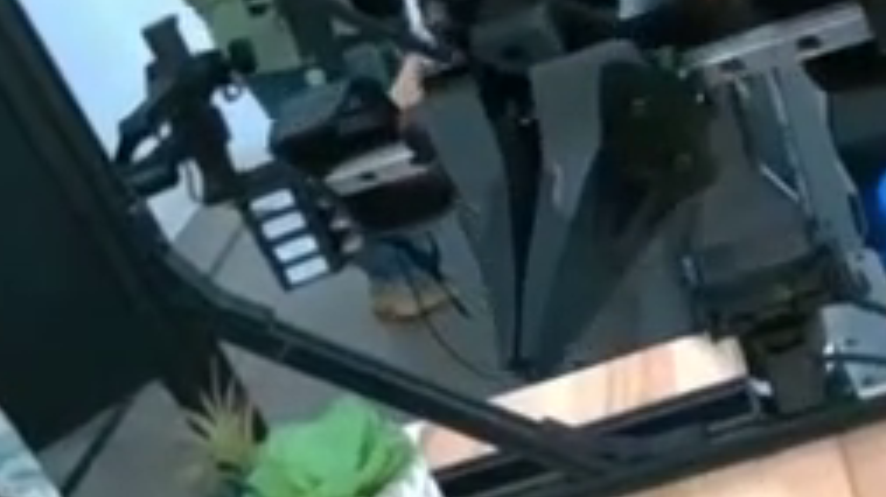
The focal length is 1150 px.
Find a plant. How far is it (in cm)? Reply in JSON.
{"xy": [292, 484], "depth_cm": 62.7}
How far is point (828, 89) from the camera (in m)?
0.30
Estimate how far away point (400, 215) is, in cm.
37.2
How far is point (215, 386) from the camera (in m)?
0.70
